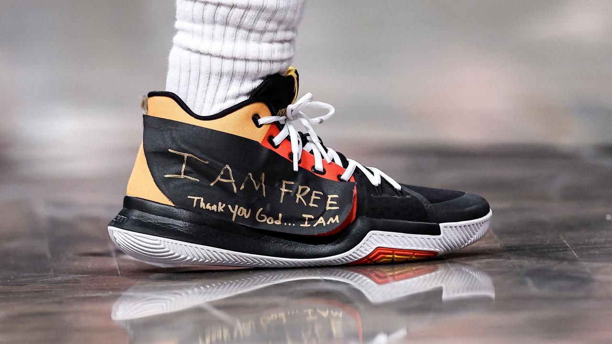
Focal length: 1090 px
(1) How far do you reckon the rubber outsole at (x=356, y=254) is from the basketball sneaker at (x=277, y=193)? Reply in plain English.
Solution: As the crow flies, the rubber outsole at (x=356, y=254) to the basketball sneaker at (x=277, y=193) is 8.3cm.
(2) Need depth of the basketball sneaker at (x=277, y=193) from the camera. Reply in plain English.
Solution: Looking through the camera, the basketball sneaker at (x=277, y=193) is about 87.5cm away.
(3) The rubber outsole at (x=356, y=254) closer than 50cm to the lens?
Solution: No
